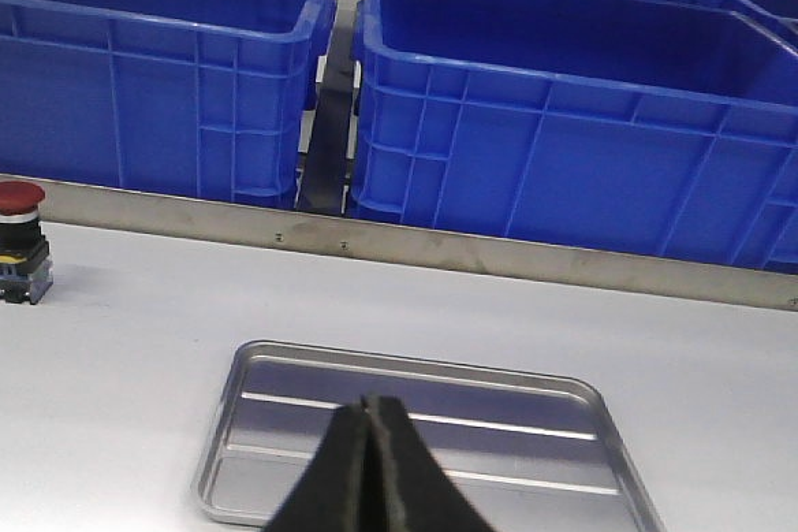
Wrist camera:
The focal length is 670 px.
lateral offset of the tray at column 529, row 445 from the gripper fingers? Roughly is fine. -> For the tray at column 529, row 445: 4 inches to the right.
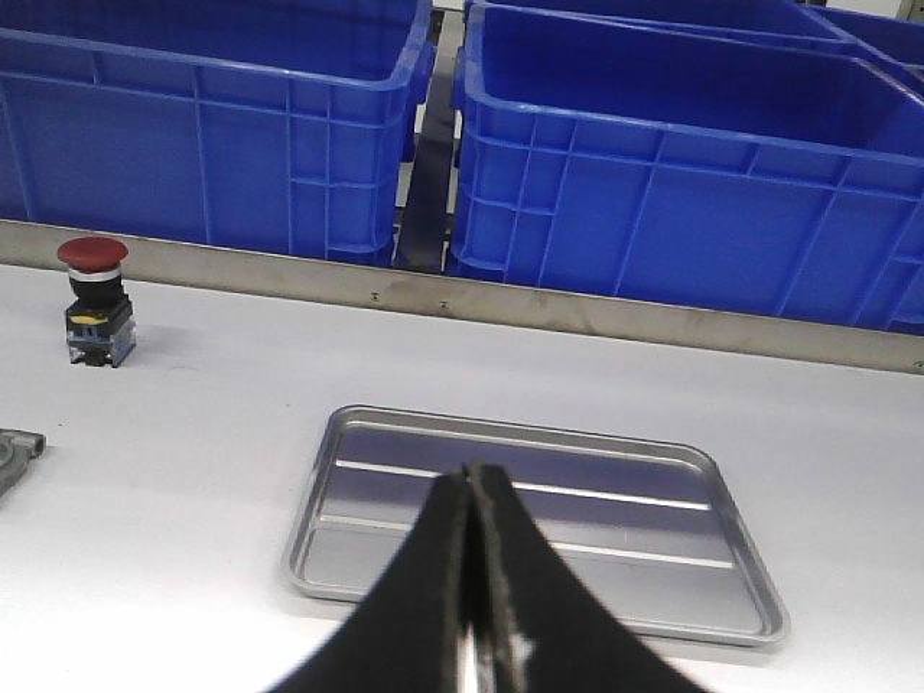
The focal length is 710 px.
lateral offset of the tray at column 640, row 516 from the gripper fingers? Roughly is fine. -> For the tray at column 640, row 516: 4 inches to the right.
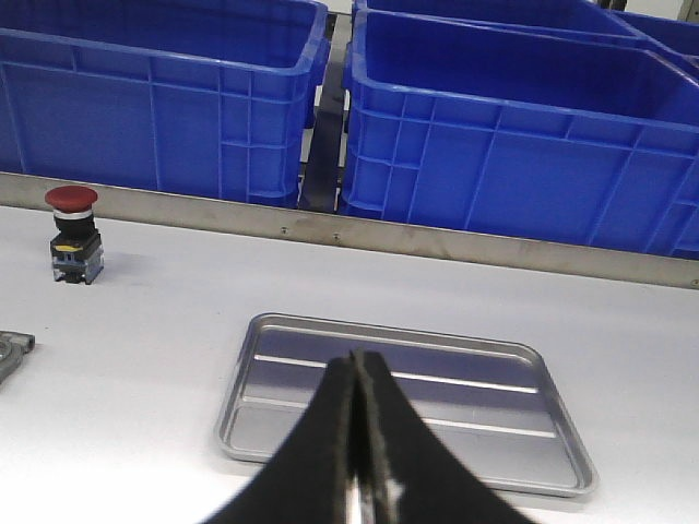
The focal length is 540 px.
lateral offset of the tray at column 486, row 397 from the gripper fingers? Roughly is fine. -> For the tray at column 486, row 397: 4 inches to the right.
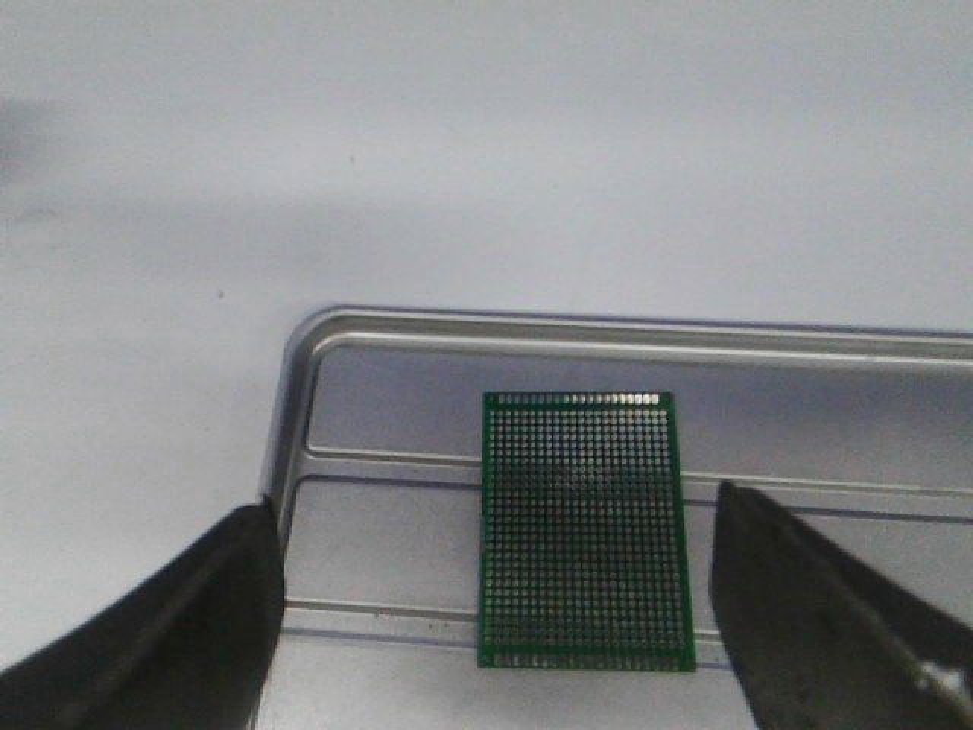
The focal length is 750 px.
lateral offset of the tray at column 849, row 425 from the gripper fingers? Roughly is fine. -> For the tray at column 849, row 425: 4 inches to the right.
